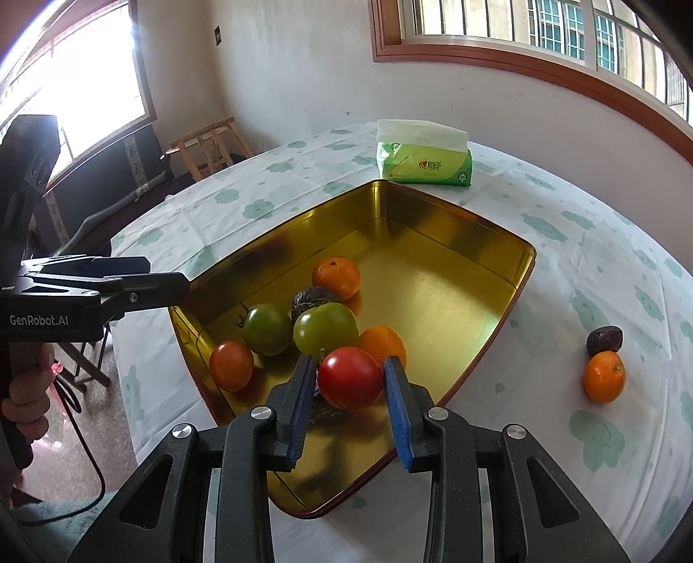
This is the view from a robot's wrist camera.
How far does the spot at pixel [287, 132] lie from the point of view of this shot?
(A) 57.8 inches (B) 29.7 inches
A
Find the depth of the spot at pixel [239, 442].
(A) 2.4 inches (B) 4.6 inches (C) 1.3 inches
A
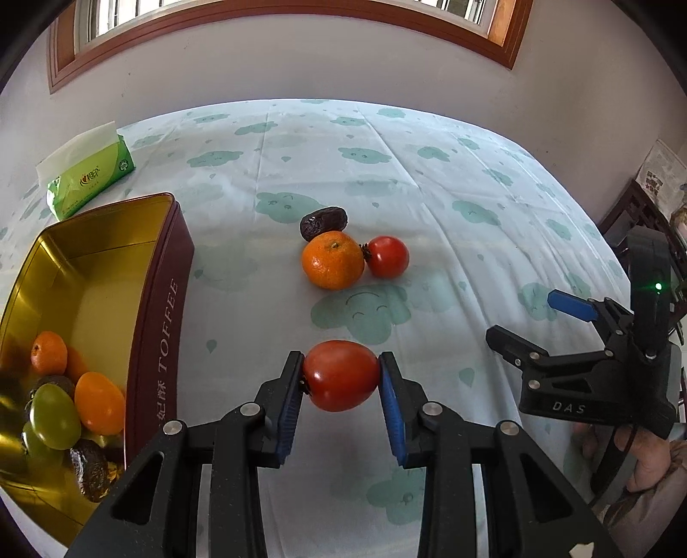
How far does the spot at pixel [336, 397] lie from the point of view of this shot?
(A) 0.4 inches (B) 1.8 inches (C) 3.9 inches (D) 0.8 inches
C
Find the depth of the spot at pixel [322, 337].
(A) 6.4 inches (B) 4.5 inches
A
